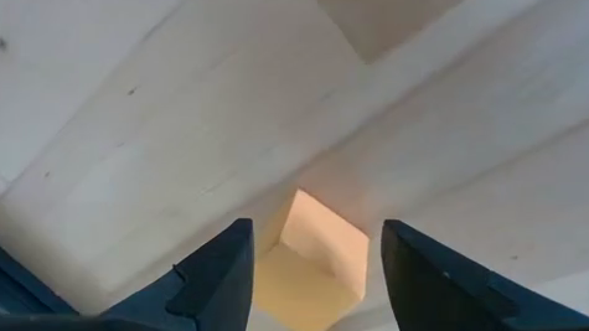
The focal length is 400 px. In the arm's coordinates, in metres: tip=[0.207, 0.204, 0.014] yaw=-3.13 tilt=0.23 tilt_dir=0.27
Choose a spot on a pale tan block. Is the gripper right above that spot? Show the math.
Pale tan block: at (308, 269)
Where the gripper would land: (327, 209)
Error right in the picture ≈ -0.002 m
Error up in the picture ≈ -0.009 m
Picture right, in the arm's axes = (cos(yaw), sin(yaw)) = (cos(-3.13), sin(-3.13)) = (-1.000, -0.012)
Picture up, in the arm's axes = (-sin(yaw), cos(yaw)) = (0.012, -1.000)
Move = error right × picture right + error up × picture up = -0.002 × (-1.000, -0.012) + (-0.009) × (0.012, -1.000) = (0.002, 0.009) m
Target = tip + move = (0.207, 0.204) + (0.002, 0.009) = (0.209, 0.213) m
Distance to move = √(0.002² + 0.009²) = 0.009 m
Lined up (within 0.02 m)? 0.009 < 0.02, so yes
